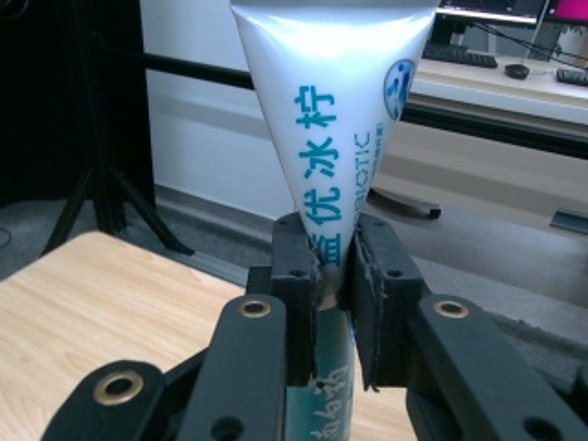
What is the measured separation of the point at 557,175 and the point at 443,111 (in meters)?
0.505

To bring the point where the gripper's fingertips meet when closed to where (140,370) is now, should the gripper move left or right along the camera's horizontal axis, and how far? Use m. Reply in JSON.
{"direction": "left", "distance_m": 0.032}

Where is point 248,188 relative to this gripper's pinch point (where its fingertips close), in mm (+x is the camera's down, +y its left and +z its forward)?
(-132, 185, 1455)

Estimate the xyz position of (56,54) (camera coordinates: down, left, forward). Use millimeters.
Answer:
(-556, 795, 1322)

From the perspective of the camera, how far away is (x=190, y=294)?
1.675ft

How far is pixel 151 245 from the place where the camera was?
1545 millimetres

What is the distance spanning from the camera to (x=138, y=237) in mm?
1592

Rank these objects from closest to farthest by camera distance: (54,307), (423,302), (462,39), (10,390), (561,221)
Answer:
(423,302)
(10,390)
(54,307)
(561,221)
(462,39)

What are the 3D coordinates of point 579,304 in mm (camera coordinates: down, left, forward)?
(304, -1036, 1439)

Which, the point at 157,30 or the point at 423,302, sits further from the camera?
the point at 157,30

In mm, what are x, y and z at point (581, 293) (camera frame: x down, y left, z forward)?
(274, -1081, 1493)

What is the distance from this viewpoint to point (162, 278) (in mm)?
532

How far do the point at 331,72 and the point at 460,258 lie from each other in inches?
66.25

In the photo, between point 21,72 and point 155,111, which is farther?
point 155,111

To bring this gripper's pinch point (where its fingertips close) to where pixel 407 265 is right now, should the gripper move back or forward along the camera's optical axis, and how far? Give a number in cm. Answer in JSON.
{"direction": "back", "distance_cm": 3.3}

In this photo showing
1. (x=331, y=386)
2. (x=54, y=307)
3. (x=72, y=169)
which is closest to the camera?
(x=331, y=386)

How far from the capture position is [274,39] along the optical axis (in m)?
0.075

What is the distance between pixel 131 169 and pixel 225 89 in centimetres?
46.3

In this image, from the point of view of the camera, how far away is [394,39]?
0.075 metres

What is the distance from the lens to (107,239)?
1.931ft

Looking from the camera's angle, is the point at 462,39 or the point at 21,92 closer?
the point at 21,92

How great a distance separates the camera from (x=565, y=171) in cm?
114.9

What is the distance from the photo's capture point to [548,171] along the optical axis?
116.5cm

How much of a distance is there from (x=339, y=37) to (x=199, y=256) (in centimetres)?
147.5

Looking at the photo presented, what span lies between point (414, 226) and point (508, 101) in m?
0.815

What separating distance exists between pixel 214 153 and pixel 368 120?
1.514 metres

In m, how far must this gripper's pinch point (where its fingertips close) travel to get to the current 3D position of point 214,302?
0.418
